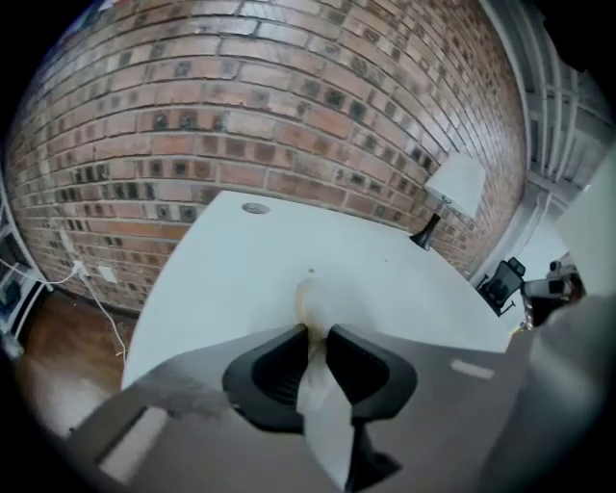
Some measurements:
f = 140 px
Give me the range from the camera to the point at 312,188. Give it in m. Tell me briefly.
Estimated at 0.388m.

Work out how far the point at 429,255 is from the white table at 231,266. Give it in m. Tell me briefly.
Best guess: 0.589m.

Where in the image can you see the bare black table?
I don't see any bare black table in this image.

